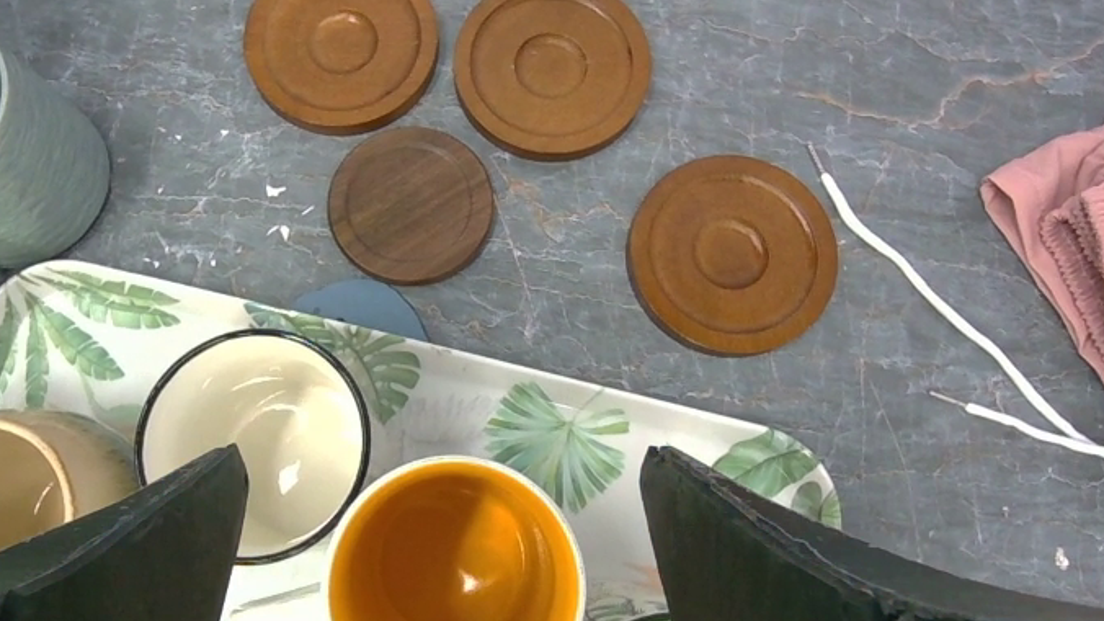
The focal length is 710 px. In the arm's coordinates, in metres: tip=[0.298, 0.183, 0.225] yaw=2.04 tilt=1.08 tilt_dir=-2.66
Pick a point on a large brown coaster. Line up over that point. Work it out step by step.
Large brown coaster: pixel (410, 195)
Where the gripper would land: (449, 487)
Gap right in the image ≈ -0.022 m
Gap up in the image ≈ 0.160 m
Image right, in the arm's axes = (cos(yaw), sin(yaw)) = (cos(2.04), sin(2.04)) = (-0.452, 0.892)
Image up, in the arm's axes = (-sin(yaw), cos(yaw)) = (-0.892, -0.452)
Move = gap right × image right + gap up × image up = -0.022 × (-0.452, 0.892) + 0.160 × (-0.892, -0.452) = (-0.133, -0.092) m
Goal = tip + move = (0.298, 0.183) + (-0.133, -0.092) = (0.165, 0.091) m
Distance to move = √((-0.133)² + (-0.092)²) = 0.162 m
Lined up to begin with (within 0.02 m)? 0.162 ≥ 0.02, so no
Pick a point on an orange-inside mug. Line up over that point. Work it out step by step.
Orange-inside mug: pixel (449, 595)
Where the gripper would land: (449, 487)
Gap right in the image ≈ -0.001 m
Gap up in the image ≈ -0.048 m
Image right, in the arm's axes = (cos(yaw), sin(yaw)) = (cos(2.04), sin(2.04)) = (-0.452, 0.892)
Image up, in the arm's axes = (-sin(yaw), cos(yaw)) = (-0.892, -0.452)
Move = gap right × image right + gap up × image up = -0.001 × (-0.452, 0.892) + (-0.048) × (-0.892, -0.452) = (0.043, 0.021) m
Goal = tip + move = (0.298, 0.183) + (0.043, 0.021) = (0.341, 0.204) m
Distance to move = √(0.043² + 0.021²) = 0.048 m
Lined up to begin with (within 0.02 m)? 0.048 ≥ 0.02, so no
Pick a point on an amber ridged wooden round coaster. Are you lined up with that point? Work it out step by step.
Amber ridged wooden round coaster: pixel (338, 40)
Where the gripper would land: (449, 487)
Gap right in the image ≈ -0.065 m
Gap up in the image ≈ 0.255 m
Image right, in the arm's axes = (cos(yaw), sin(yaw)) = (cos(2.04), sin(2.04)) = (-0.452, 0.892)
Image up, in the arm's axes = (-sin(yaw), cos(yaw)) = (-0.892, -0.452)
Move = gap right × image right + gap up × image up = -0.065 × (-0.452, 0.892) + 0.255 × (-0.892, -0.452) = (-0.198, -0.173) m
Goal = tip + move = (0.298, 0.183) + (-0.198, -0.173) = (0.100, 0.010) m
Distance to move = √((-0.198)² + (-0.173)²) = 0.263 m
Lined up (within 0.02 m)? 0.263 ≥ 0.02, so no
